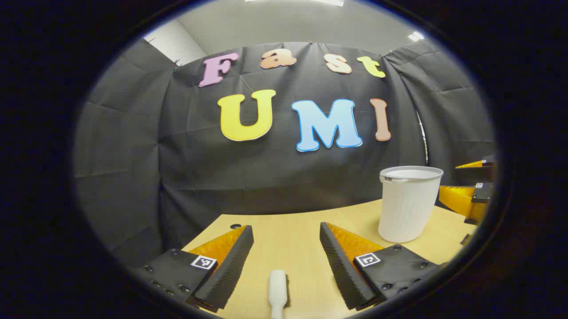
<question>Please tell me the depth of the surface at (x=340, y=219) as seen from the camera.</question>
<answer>0.599 metres.</answer>
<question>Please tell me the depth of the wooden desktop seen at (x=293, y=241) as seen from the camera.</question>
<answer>0.480 metres.</answer>
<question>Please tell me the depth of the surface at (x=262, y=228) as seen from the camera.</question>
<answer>0.607 metres.</answer>
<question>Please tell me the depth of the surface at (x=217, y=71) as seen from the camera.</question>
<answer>0.807 metres.</answer>
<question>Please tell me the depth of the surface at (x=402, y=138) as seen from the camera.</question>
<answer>0.728 metres.</answer>
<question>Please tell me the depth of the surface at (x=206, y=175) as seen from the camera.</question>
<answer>0.750 metres.</answer>
